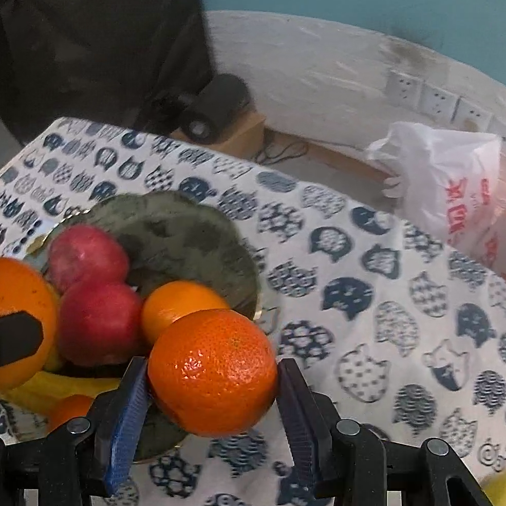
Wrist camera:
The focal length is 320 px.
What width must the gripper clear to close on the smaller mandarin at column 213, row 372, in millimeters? 45 mm.
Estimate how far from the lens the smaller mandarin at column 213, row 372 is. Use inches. 4 in.
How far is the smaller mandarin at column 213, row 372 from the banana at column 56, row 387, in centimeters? 17 cm.
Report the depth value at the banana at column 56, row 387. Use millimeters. 208 mm.
